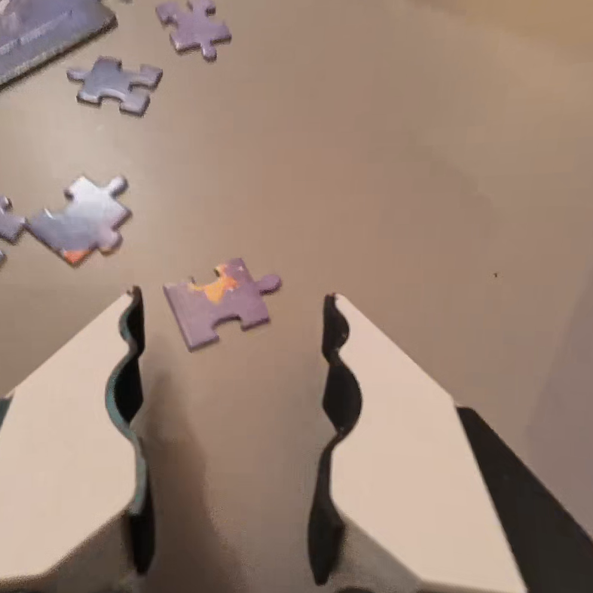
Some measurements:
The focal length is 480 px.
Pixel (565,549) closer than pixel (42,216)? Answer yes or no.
Yes
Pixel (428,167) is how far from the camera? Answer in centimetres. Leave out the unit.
21.7
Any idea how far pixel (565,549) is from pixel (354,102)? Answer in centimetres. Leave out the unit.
20.0
